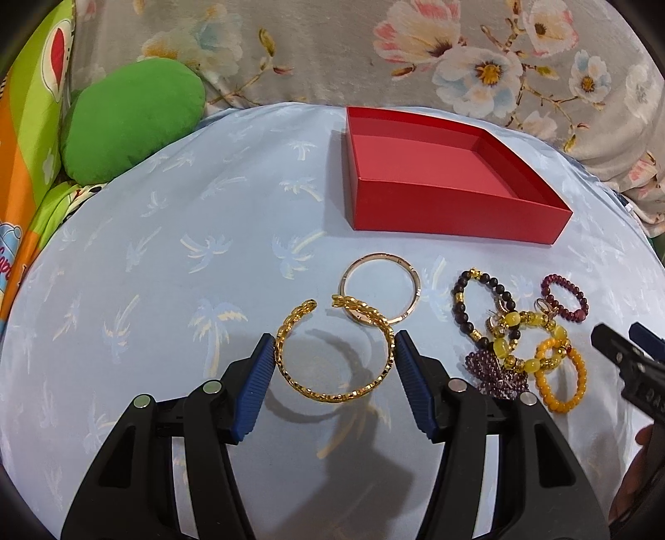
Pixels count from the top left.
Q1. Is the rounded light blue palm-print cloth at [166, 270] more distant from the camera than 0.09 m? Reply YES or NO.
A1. YES

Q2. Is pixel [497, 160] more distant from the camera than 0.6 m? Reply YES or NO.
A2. NO

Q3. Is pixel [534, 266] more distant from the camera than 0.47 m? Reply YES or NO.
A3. NO

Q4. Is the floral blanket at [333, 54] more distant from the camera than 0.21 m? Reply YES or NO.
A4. YES

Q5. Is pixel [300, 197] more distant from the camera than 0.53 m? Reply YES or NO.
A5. NO

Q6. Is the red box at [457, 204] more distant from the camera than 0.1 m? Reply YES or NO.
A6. YES

